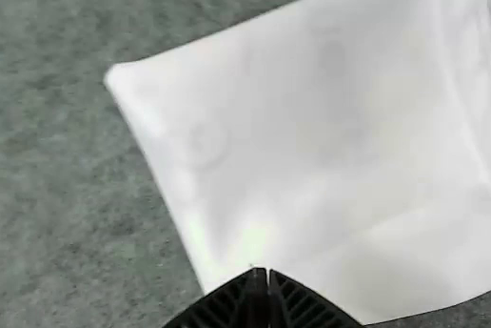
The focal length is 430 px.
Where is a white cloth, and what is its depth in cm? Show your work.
Position in the image: (351, 141)
Opposite edges: (292, 4), (403, 316)
Size in the image = sqrt((403 - 292)^2 + (316 - 4)^2) = 331 px
Real size ≈ 15.0 cm
Distance = focal length * real size / size in the image = 430 * 15.0 / 331 = 19.5 cm
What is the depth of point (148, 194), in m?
0.201
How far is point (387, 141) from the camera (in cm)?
20.3
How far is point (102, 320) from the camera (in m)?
0.204
